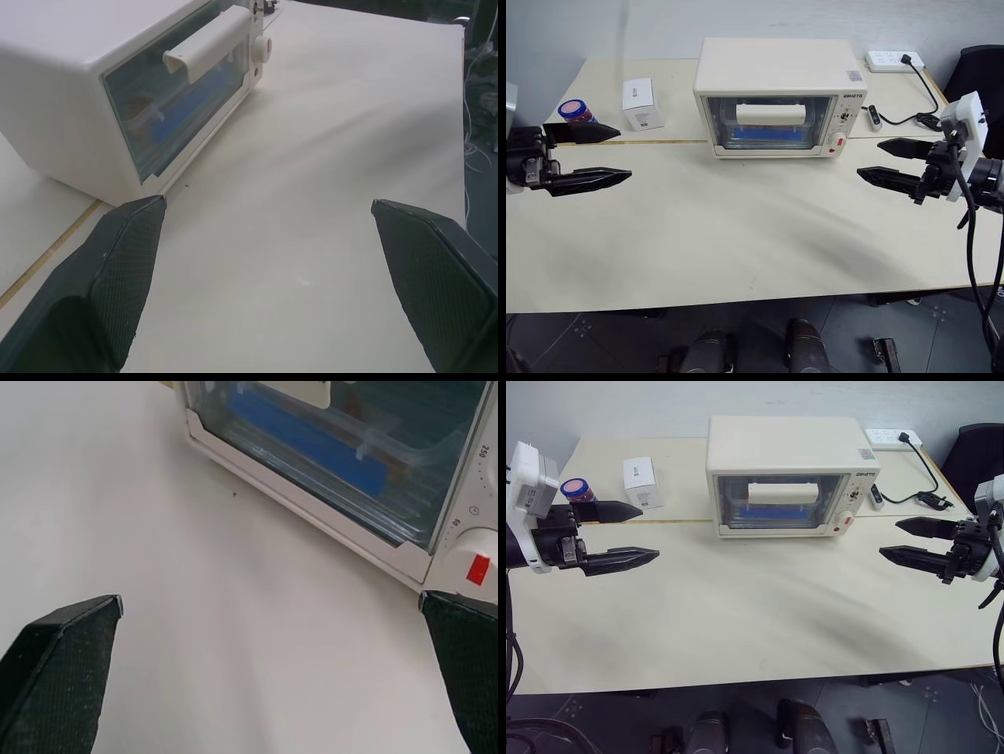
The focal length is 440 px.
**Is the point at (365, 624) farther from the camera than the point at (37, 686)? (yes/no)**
Yes

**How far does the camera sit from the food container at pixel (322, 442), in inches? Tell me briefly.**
11.8 inches or so.

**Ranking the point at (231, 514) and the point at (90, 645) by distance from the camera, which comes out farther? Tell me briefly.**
Farther: the point at (231, 514)

